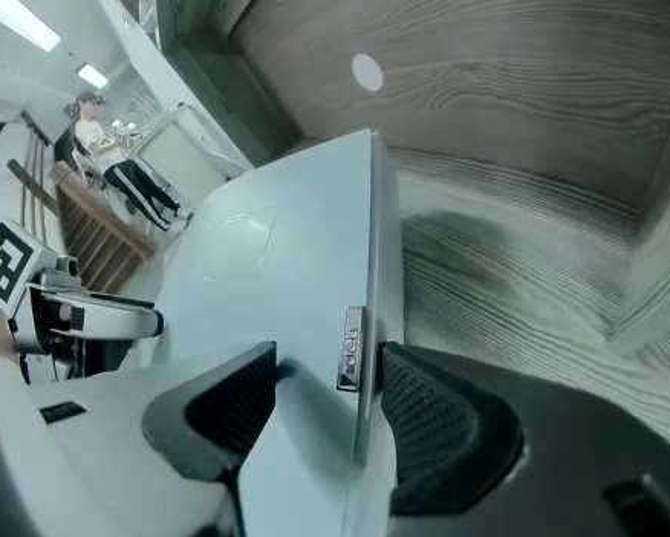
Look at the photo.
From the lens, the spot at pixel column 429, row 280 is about 0.189 m away.
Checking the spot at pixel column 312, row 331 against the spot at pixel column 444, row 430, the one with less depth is the spot at pixel column 444, row 430.
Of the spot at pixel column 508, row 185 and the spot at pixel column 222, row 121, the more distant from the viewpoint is the spot at pixel column 222, row 121.
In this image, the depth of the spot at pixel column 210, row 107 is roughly 0.368 m.
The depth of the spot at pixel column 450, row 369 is 0.070 m.
